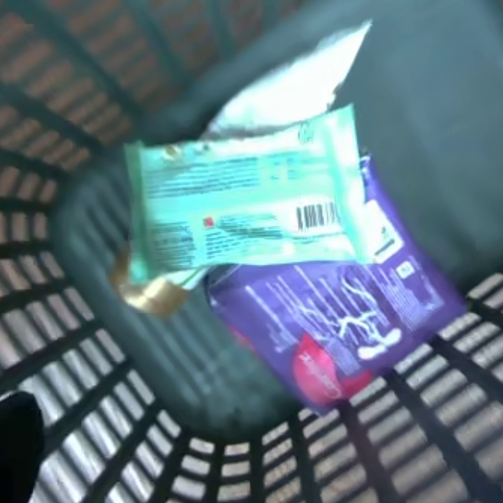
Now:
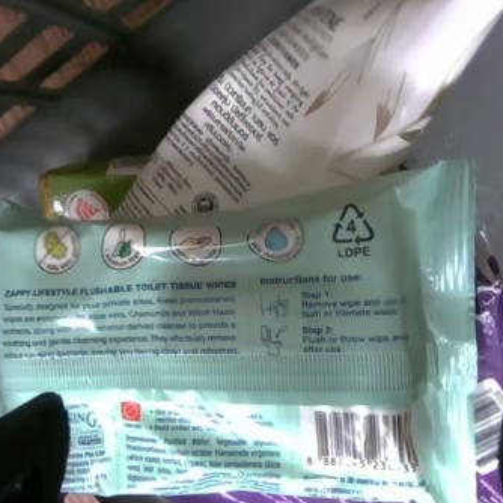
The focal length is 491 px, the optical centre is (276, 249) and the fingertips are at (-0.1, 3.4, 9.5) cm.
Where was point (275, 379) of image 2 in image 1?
[277, 194]
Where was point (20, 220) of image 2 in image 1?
[154, 143]
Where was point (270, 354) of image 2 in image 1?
[274, 183]
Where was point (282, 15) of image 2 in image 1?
[261, 75]
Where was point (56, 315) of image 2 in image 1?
[172, 178]
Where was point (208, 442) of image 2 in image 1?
[247, 229]
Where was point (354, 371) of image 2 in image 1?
[311, 186]
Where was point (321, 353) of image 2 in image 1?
[296, 180]
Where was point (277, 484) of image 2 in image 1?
[280, 243]
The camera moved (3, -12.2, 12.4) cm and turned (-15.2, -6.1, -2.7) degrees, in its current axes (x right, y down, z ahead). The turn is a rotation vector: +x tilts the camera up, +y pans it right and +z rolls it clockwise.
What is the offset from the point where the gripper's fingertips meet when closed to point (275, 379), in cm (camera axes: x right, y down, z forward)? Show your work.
Same point in image 1: (277, 194)
Lens distortion: small
With the camera's turn undone = (277, 194) rotated by (15.2, 6.1, 2.7) degrees = (338, 55)
Disparity in y = 55 - 379 = -324 px
Pixels from centre = 55 - 249 = -194 px
Depth = (focal length · move down - pixels from centre · move ahead) / disparity = (491 · (-12.2) - (-194) · 12.4) / (-324) = (-5990.2 - (-2405.6)) / (-324) = -3584.6 / (-324) = 11.1 cm
Right of the camera = (x - centre x) · depth / focal length = (275 - 276) · 11.1 / 491 = 0.0 cm
Down from the camera = (y - centre y) · depth / focal length = (379 - 249) · 11.1 / 491 = 2.9 cm
Offset = (right, down, depth) - fingertips = (0.0, 2.9, 11.1) - (-0.1, 3.4, 9.5) = (0.1, -0.5, 1.6) cm
Is that point where the fingertips would close? no
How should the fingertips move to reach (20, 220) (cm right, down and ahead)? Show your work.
Same point in image 1: (154, 143)
Lens distortion: small
With the camera's turn undone = (154, 143) rotated by (15.2, 6.1, 2.7) degrees = (208, -6)
Disparity in y = -6 - 220 = -226 px
Pixels from centre = -6 - 249 = -255 px
Depth = (focal length · move down - pixels from centre · move ahead) / disparity = (491 · (-12.2) - (-255) · 12.4) / (-226) = (-5990.2 - (-3162)) / (-226) = -2828.2 / (-226) = 12.5 cm
Right of the camera = (x - centre x) · depth / focal length = (20 - 276) · 12.5 / 491 = -6.5 cm
Down from the camera = (y - centre y) · depth / focal length = (220 - 249) · 12.5 / 491 = -0.7 cm
Offset = (right, down, depth) - fingertips = (-6.5, -0.7, 12.5) - (-0.1, 3.4, 9.5) = (-6.4, -4.1, 3.0) cm
Is that point where the fingertips would close? no
